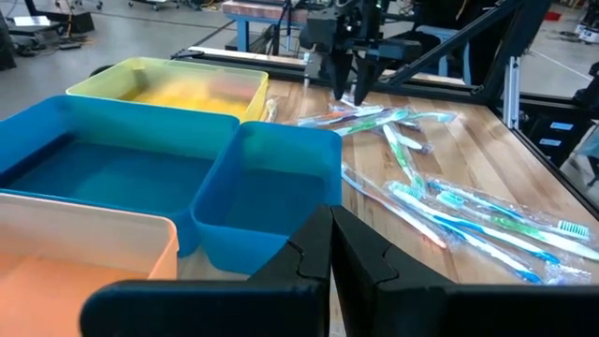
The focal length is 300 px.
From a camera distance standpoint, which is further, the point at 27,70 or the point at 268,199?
the point at 27,70

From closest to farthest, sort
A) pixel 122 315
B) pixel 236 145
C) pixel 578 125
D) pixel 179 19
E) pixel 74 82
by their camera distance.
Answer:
pixel 122 315 < pixel 236 145 < pixel 578 125 < pixel 74 82 < pixel 179 19

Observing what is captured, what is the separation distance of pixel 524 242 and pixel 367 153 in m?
0.231

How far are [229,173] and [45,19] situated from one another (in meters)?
4.264

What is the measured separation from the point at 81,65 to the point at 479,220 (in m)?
3.552

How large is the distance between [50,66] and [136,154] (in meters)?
3.262

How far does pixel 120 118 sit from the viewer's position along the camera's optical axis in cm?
41.1

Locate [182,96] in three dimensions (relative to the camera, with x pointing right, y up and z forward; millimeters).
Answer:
(-235, 146, 595)

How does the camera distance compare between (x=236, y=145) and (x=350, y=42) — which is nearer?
(x=236, y=145)

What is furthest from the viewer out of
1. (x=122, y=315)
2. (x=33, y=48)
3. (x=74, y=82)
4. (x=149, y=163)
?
(x=33, y=48)

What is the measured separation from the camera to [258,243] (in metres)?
0.250

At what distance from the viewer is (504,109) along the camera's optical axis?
0.632m

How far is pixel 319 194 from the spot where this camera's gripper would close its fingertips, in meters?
0.277

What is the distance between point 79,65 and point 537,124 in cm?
353.3

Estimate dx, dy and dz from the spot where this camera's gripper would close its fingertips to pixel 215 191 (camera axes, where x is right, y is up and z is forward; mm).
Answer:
(-99, -2, 207)

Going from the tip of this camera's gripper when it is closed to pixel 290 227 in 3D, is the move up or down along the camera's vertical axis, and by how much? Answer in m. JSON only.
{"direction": "down", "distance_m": 0.043}

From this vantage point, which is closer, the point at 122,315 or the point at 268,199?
the point at 122,315

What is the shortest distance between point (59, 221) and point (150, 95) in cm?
38.3

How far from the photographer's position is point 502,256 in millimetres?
323

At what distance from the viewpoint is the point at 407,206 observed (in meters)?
0.376

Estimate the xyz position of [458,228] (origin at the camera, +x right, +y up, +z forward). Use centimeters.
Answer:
(18.2, -6.7, 35.1)

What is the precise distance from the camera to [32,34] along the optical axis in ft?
10.178

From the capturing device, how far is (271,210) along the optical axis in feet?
1.176

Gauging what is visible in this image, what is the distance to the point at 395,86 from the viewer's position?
2.283 feet

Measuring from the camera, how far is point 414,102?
67.3cm

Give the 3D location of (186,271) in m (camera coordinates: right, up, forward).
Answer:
(-0.108, -0.095, 0.284)

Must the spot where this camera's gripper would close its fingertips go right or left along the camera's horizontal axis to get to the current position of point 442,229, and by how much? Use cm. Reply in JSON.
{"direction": "right", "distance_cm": 15.2}
